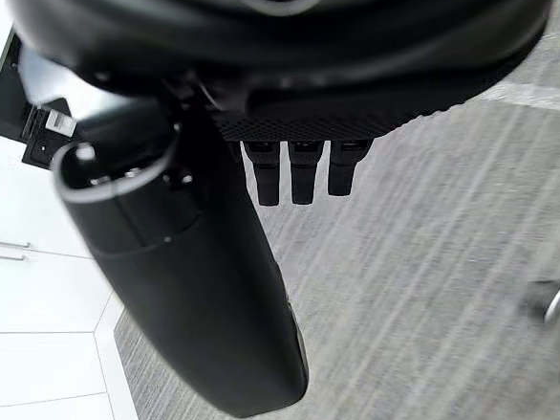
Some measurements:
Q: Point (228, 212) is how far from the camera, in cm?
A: 5.5cm
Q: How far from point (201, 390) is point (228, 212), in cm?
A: 4.8cm
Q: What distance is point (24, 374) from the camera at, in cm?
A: 113.4cm
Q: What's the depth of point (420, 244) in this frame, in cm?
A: 61.5cm
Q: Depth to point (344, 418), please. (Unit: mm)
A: 625mm
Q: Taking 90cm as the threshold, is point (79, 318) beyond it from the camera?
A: yes
